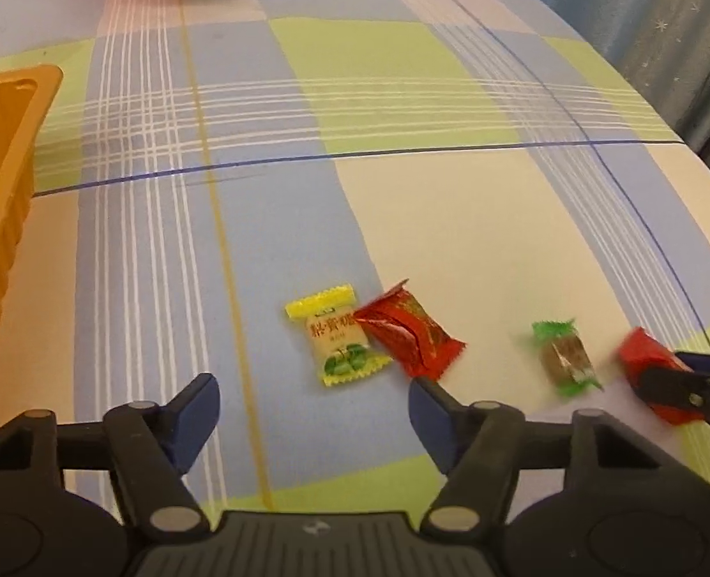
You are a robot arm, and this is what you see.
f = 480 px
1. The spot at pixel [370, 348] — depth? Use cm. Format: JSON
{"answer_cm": 20.6}
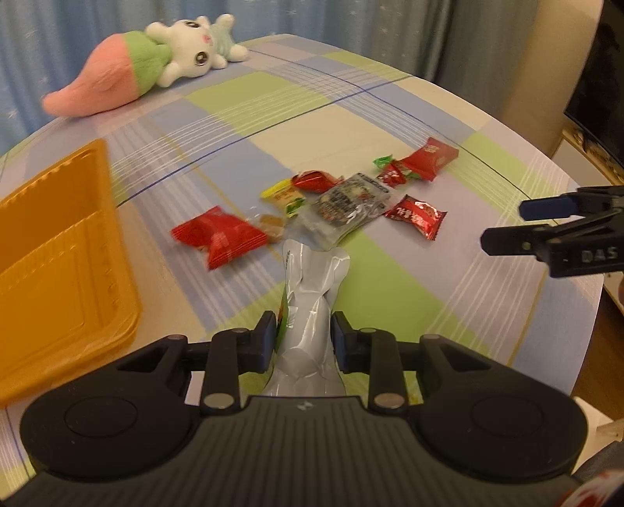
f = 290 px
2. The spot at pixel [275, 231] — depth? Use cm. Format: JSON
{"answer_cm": 22.9}
